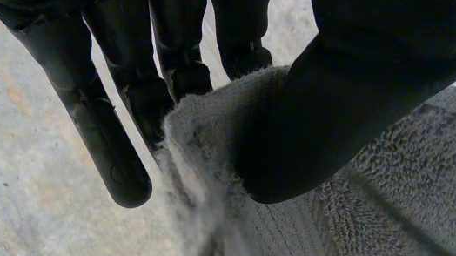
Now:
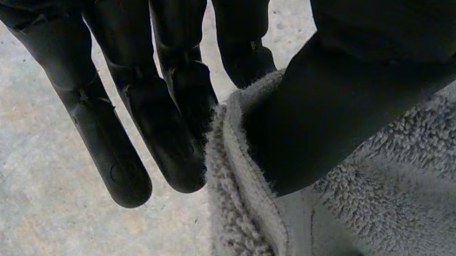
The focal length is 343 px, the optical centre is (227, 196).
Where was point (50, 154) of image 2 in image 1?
[86, 232]
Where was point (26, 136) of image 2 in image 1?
[62, 217]
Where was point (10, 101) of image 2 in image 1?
[45, 185]
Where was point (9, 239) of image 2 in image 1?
out of view
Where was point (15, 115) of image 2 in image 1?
[51, 198]
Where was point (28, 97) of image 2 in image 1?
[62, 179]
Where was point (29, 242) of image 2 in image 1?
out of view
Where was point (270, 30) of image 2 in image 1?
hidden
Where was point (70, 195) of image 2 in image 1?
out of view
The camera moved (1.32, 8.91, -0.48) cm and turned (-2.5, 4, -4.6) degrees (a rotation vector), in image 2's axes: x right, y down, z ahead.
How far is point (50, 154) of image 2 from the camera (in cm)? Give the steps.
Same point in image 1: (86, 232)
Lens distortion: small
Without the rotation = (86, 232) rotated by (2.5, -4, 4.6) degrees = (56, 205)
Parallax in y = 205 - 154 = 51 px
Pixels from centre = 205 - 196 = 9 px
Depth = (focal length * move down - pixels from centre * move ahead) / parallax = (343 * 8.91 - 9 * (-0.48)) / 51 = (3056.13 - (-4.32)) / 51 = 3060.45 / 51 = 60.0 cm
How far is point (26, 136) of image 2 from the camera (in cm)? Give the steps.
Same point in image 1: (62, 217)
Lens distortion: small
Without the rotation = (62, 217) rotated by (2.5, -4, 4.6) degrees = (31, 188)
Parallax in y = 188 - 136 = 52 px
Pixels from centre = 188 - 196 = -8 px
Depth = (focal length * move down - pixels from centre * move ahead) / parallax = (343 * 8.91 - (-8) * (-0.48)) / 52 = (3056.13 - 3.84) / 52 = 3052.29 / 52 = 58.7 cm
